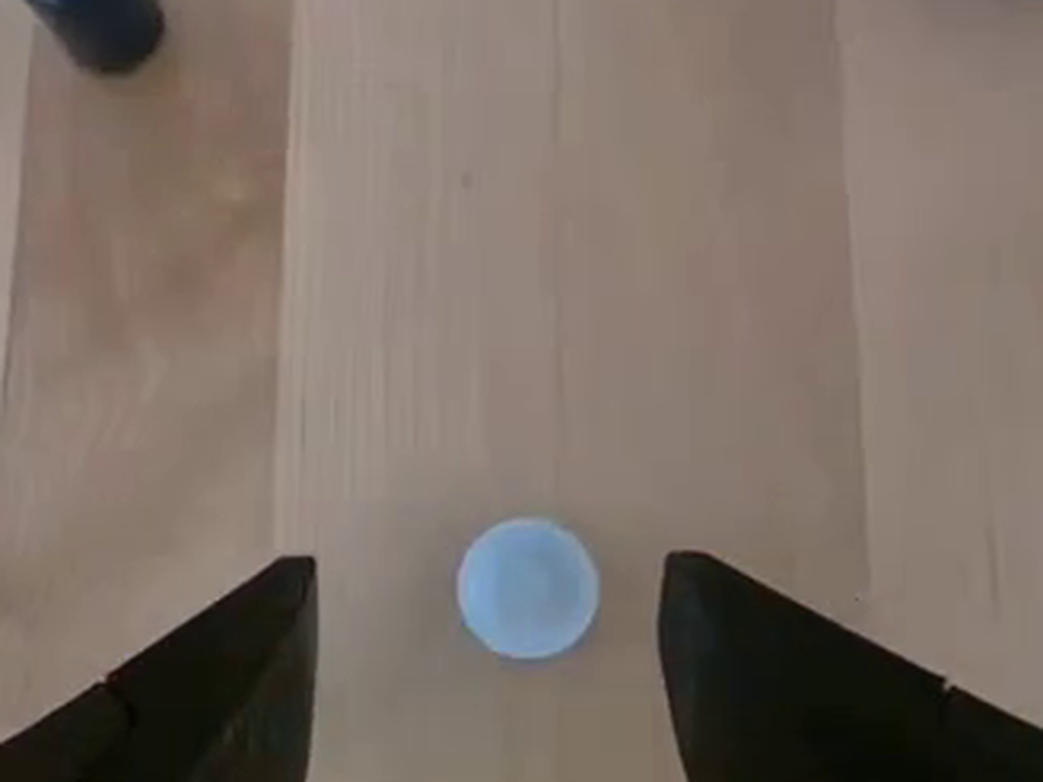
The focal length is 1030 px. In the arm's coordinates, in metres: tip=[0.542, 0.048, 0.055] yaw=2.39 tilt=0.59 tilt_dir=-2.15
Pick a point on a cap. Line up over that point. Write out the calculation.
Cap: pixel (529, 586)
Spot straight below the gripper: (505, 607)
Gap right in the image ≈ 0.004 m
Gap up in the image ≈ 0.002 m
Image right, in the arm's axes = (cos(yaw), sin(yaw)) = (cos(2.39), sin(2.39)) = (-0.731, 0.683)
Image up, in the arm's axes = (-sin(yaw), cos(yaw)) = (-0.683, -0.731)
Move = gap right × image right + gap up × image up = 0.004 × (-0.731, 0.683) + 0.002 × (-0.683, -0.731) = (-0.004, 0.001) m
Target = tip + move = (0.542, 0.048) + (-0.004, 0.001) = (0.538, 0.049) m
Distance to move = √((-0.004)² + 0.001²) = 0.004 m
Lined up to begin with (within 0.02 m)? 0.004 < 0.02, so yes
